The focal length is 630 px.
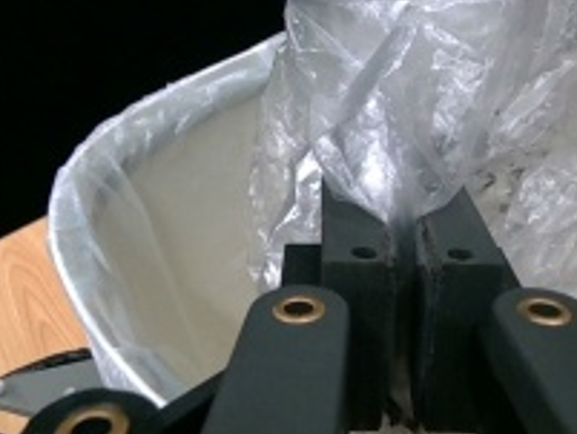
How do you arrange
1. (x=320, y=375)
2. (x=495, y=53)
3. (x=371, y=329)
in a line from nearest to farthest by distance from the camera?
(x=320, y=375), (x=371, y=329), (x=495, y=53)

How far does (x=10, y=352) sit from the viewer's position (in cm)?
49.7

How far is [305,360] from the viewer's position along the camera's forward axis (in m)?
0.064

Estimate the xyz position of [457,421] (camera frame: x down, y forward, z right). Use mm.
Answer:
(28, 85, 23)

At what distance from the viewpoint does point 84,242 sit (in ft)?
0.648

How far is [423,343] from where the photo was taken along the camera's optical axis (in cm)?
8.3

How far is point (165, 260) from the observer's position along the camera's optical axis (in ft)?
0.874

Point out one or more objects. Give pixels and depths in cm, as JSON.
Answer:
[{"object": "liner", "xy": [475, 119], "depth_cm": 9.9}]

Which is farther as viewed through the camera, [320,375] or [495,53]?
[495,53]

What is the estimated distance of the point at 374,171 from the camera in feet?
0.308

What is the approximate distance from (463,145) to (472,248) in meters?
0.023

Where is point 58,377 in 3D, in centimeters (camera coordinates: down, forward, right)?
(6.9, 27.7, -9.7)

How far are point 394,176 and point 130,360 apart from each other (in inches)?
3.56

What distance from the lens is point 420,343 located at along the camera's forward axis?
8.4 centimetres

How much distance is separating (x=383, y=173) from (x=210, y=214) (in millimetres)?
198

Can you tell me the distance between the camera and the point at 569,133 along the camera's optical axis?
0.375 ft

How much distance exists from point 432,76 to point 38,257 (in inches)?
21.29

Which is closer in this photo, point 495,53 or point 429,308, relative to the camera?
point 429,308
